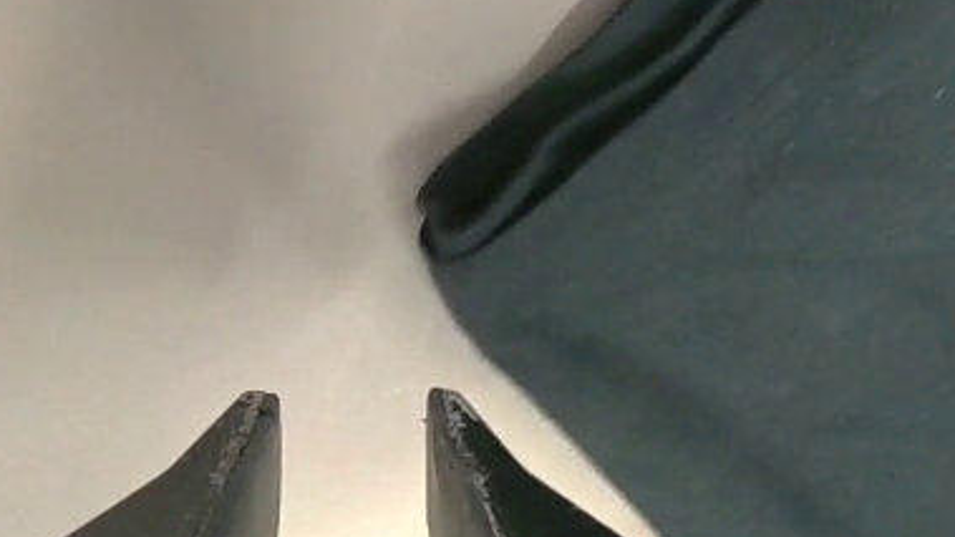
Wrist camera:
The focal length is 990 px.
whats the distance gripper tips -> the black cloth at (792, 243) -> about 9.6 cm
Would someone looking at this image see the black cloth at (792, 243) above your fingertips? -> yes
